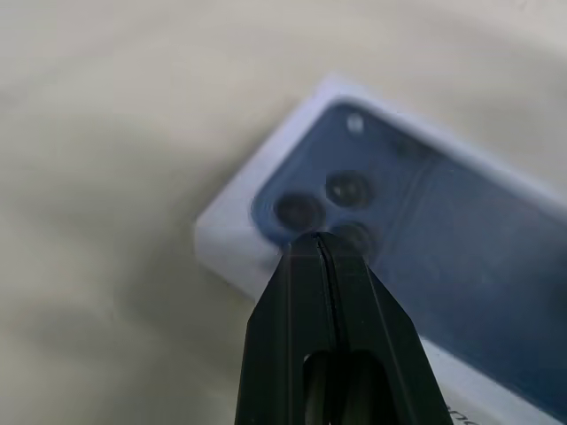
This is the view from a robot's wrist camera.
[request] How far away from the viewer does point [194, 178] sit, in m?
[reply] Its depth is about 0.12 m.
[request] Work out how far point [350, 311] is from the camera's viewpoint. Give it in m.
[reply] I'd estimate 0.06 m.
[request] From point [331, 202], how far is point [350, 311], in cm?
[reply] Looks like 5 cm.
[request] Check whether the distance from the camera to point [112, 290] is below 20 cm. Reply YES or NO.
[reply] YES
